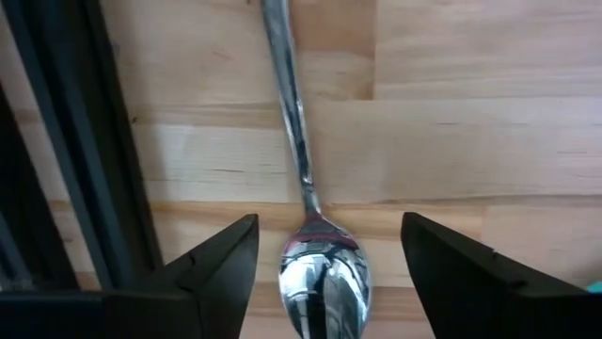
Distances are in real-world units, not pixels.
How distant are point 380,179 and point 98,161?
11.3cm

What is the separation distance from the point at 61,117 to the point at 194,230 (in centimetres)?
7.0

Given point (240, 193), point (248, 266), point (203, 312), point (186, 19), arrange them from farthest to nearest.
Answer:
point (240, 193)
point (186, 19)
point (248, 266)
point (203, 312)

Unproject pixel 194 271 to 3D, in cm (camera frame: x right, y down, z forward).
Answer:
(-2.3, 2.1, 6.5)

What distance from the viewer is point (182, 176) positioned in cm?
13.6

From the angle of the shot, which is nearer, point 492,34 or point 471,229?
point 492,34

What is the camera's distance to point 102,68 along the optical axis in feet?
0.38

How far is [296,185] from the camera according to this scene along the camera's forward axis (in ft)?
0.43

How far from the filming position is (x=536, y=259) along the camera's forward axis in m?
0.13

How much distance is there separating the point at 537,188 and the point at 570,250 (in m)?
0.03

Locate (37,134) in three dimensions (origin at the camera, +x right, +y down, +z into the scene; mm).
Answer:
(-121, -17, 137)

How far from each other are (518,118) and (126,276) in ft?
0.57

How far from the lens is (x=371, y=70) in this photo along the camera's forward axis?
111 millimetres

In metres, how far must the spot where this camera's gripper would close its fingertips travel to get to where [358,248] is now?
0.03

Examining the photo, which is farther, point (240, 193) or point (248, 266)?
point (240, 193)

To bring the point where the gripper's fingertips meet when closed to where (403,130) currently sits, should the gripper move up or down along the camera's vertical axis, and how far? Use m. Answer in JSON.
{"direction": "up", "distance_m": 0.035}

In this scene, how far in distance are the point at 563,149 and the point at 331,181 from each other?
0.288ft

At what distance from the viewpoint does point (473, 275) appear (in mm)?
68

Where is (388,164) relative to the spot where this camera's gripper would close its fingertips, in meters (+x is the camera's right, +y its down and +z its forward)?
(0.024, -0.022, 0.013)

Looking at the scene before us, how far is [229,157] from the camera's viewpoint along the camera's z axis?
13.0 centimetres

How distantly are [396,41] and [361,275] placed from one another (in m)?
0.09

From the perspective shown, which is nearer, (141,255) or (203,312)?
(203,312)

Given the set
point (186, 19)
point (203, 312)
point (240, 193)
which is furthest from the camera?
point (240, 193)

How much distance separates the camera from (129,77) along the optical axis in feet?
0.40

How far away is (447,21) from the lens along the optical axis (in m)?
0.10

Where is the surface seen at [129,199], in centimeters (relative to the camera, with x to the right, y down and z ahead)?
(-7.6, 1.2, 13.1)

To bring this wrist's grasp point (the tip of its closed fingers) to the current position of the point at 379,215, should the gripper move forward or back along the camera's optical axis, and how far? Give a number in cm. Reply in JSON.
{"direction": "forward", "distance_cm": 2.2}
